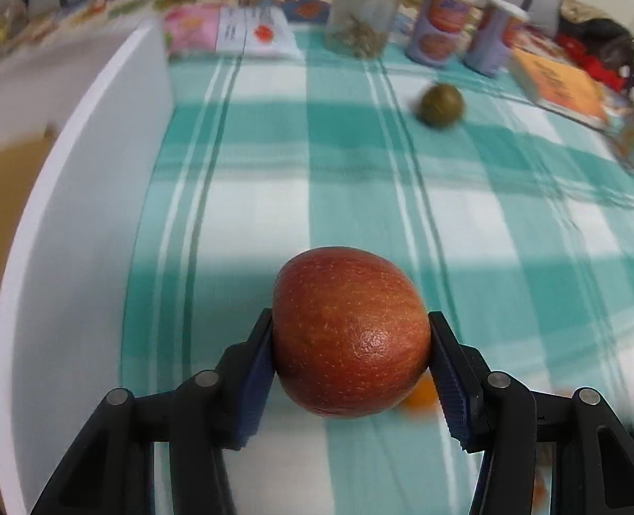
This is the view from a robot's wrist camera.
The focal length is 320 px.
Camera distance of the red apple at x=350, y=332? 8.9 cm
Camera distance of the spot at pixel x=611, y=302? 21.7 cm
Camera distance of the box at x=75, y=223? 12.6 cm
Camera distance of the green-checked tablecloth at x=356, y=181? 24.7 cm
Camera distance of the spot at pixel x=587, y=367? 18.7 cm
